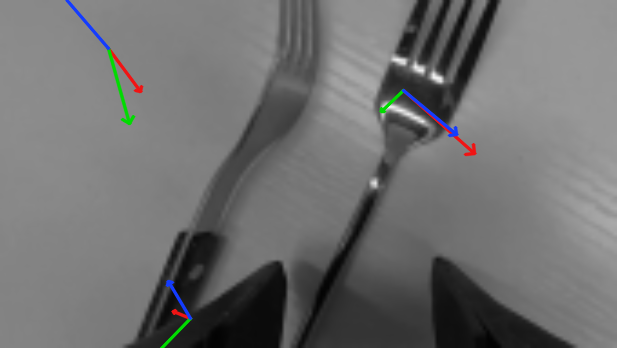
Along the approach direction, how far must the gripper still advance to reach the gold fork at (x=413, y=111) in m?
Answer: 0.032
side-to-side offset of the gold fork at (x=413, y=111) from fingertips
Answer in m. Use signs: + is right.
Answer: 0.017
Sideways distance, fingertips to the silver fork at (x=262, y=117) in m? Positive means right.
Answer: -0.027
